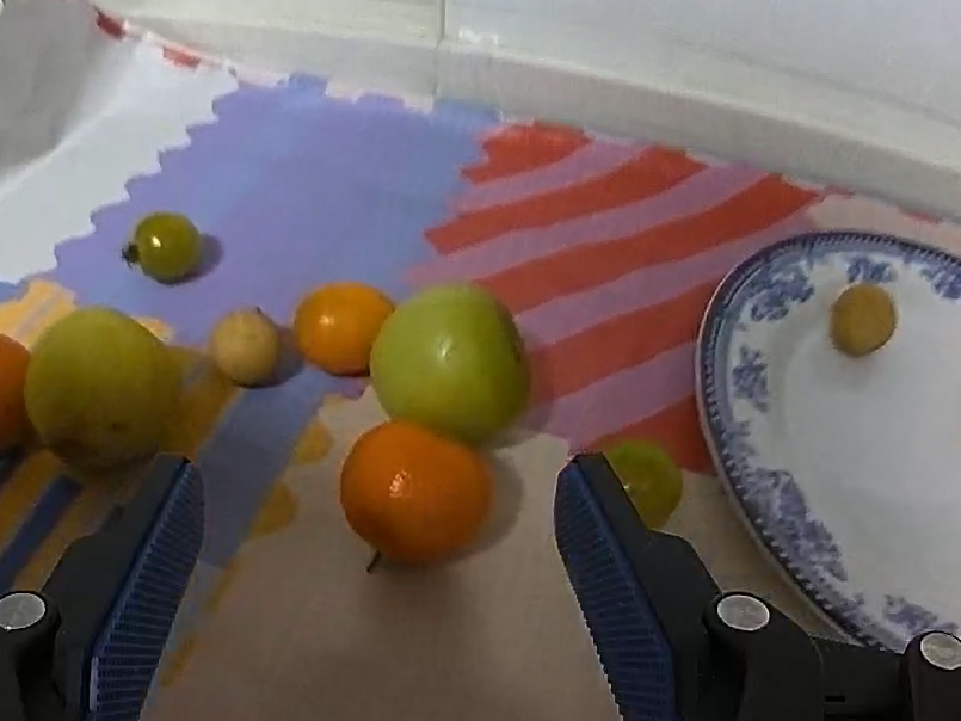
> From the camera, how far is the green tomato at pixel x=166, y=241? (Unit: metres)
0.279 metres
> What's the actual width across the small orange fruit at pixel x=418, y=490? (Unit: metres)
0.039 metres
